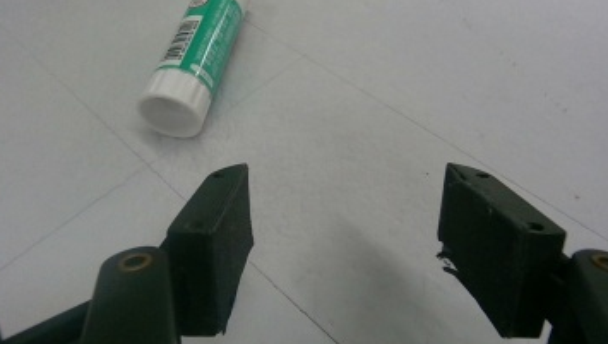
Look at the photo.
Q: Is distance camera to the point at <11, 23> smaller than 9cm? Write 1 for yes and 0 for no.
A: 0
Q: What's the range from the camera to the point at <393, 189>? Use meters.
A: The depth is 0.145m.
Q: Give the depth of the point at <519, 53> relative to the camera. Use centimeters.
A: Depth: 19.5cm.
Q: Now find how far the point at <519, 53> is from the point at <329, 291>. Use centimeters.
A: It's about 16.5cm.
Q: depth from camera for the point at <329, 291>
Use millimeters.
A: It's 123mm away.
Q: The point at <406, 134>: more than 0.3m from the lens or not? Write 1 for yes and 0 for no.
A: 0
